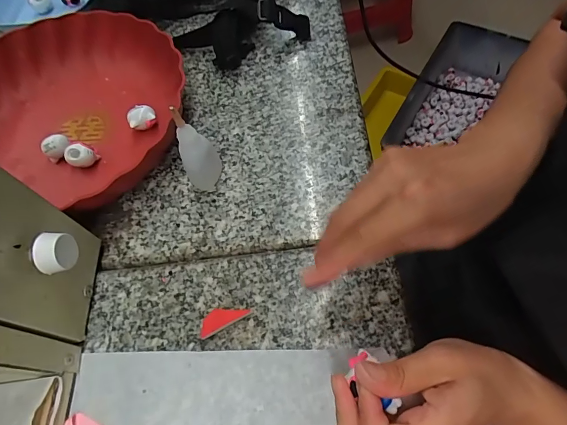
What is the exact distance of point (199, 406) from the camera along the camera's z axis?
0.256 m

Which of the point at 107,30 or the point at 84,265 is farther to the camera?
the point at 107,30

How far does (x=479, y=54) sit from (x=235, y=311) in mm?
1257

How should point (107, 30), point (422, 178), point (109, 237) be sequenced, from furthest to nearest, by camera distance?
point (107, 30)
point (109, 237)
point (422, 178)

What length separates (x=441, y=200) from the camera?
186 millimetres

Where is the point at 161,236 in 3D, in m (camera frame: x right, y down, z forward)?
(-0.104, 0.020, 0.330)

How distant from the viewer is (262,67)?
0.418m

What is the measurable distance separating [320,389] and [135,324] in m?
0.146

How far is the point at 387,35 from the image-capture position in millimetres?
1515

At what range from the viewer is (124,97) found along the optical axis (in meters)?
0.425

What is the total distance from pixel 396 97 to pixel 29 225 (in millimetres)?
1382

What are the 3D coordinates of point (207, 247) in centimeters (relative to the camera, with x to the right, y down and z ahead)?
(-6.2, 2.9, 32.0)

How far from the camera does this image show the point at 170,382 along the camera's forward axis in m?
0.264

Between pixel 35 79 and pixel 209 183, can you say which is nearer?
pixel 209 183

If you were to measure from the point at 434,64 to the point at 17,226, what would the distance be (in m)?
1.203

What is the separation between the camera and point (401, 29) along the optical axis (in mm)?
1555

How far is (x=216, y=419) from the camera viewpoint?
25.1 centimetres

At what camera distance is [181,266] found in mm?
308

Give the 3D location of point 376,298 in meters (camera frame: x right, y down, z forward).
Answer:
(0.070, 0.064, 0.274)

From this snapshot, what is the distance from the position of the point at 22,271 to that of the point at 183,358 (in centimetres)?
11.5

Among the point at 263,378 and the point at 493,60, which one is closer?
the point at 263,378

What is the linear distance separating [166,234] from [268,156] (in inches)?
4.55

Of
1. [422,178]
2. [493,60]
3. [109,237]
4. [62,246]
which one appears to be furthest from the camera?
[493,60]
